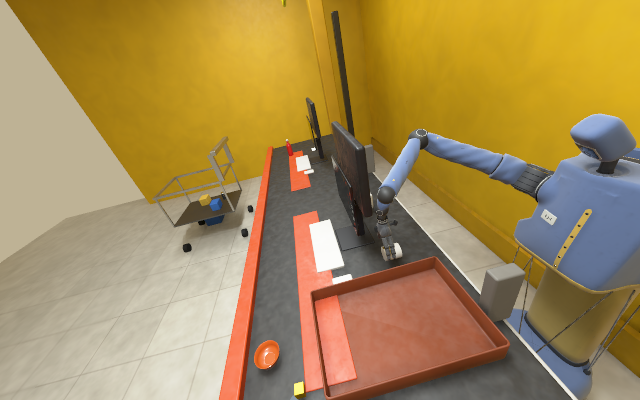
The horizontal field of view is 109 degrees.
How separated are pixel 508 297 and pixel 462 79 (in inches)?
83.73

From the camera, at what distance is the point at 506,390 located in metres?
0.818

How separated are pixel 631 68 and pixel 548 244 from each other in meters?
1.005

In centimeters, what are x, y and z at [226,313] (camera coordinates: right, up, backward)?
(-98.2, -119.2, -239.7)

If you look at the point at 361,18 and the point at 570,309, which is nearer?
the point at 570,309

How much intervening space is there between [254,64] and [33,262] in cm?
554.4

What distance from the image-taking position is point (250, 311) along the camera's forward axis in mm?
1271

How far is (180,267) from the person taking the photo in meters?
3.204

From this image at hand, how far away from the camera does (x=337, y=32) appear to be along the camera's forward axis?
206.5 cm

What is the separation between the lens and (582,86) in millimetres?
1332

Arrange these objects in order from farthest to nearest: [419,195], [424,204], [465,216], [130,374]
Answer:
[419,195]
[424,204]
[465,216]
[130,374]

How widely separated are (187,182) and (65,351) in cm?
355.9

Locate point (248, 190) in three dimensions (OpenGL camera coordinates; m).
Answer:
(-1.547, 0.206, -4.939)

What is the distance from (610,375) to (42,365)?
15.655 feet

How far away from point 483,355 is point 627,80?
60.67 inches

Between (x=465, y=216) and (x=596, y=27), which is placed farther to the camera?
(x=465, y=216)

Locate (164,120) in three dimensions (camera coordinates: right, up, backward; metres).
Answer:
(-3.159, 1.615, -4.636)

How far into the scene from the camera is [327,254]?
60.81 inches

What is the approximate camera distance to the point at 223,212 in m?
3.311

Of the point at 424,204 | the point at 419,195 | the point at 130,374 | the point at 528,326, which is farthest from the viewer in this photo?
the point at 419,195

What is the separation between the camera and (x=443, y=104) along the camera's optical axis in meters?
2.591

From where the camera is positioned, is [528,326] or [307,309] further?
[528,326]

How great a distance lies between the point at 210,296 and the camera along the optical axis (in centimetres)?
264.0
